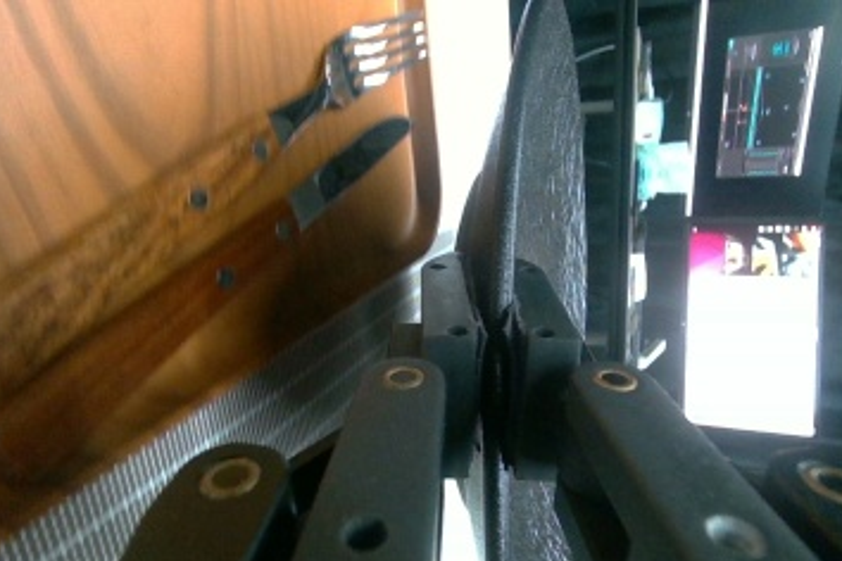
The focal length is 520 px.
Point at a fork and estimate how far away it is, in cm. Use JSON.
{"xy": [379, 48], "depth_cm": 22.2}
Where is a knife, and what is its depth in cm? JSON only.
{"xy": [22, 436], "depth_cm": 9.5}
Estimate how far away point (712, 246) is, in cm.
151.8
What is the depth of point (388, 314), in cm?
24.8
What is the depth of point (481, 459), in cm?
9.0
